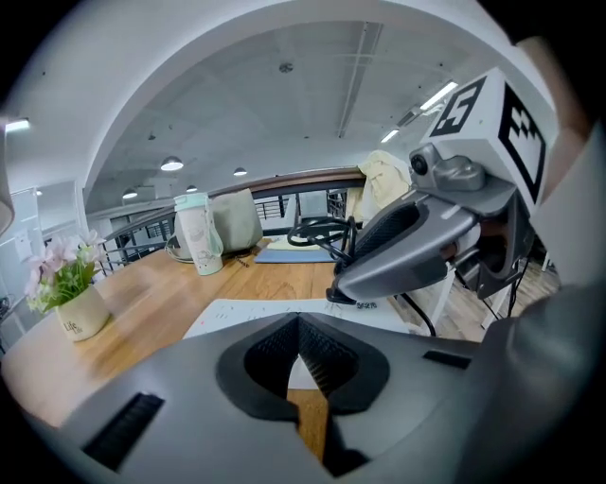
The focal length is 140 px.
Would you say the spot at pixel (320, 200) is behind the spot at pixel (329, 156), depth-wise, from the camera's view? Return a boolean.

true

The spot at pixel (348, 150) is how far from the camera?

4.2 metres

Quick one: depth of the spot at pixel (250, 145)?

3.8 metres

Distance of the spot at pixel (333, 147) from the lens?

4.1 metres

Is the separation between the spot at pixel (384, 261) and the camera under 0.19 metres? Return a boolean.

true

Report the point-to-point distance between the spot at pixel (329, 156) and the spot at pixel (320, 200).

1.6 metres

